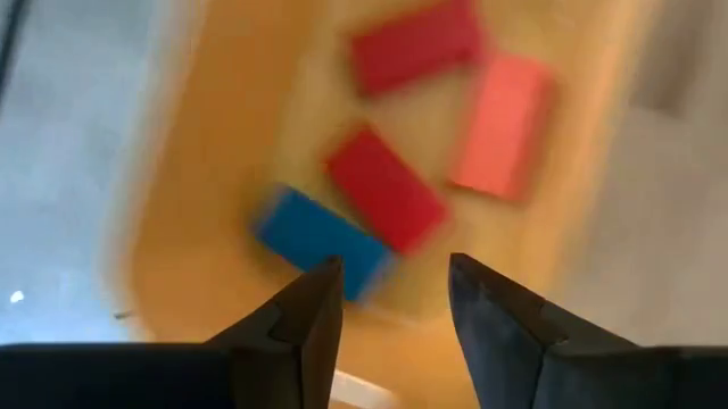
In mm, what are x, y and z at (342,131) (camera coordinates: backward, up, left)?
(-175, 36, 11)

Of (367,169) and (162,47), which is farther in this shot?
(162,47)

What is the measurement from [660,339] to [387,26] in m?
0.184

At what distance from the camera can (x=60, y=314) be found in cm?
20.1

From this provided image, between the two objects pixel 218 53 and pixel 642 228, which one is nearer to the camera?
pixel 218 53

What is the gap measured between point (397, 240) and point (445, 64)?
0.262 feet

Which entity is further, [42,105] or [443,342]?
[42,105]

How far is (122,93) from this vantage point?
0.195 meters

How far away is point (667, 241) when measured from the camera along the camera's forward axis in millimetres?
162

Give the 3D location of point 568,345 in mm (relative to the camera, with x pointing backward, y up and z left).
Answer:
(-58, -22, -32)

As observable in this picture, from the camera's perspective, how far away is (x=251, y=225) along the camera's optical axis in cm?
17.3

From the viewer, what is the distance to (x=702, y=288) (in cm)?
16.0

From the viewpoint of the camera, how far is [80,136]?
19.8cm

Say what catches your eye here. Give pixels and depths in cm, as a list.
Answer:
- salmon block (504, 125): 15.6 cm
- blue block (324, 241): 16.5 cm

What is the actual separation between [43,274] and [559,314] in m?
0.254

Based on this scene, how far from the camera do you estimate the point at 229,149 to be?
0.152 metres

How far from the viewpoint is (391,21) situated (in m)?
0.159

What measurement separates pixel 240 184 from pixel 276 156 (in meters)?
0.023
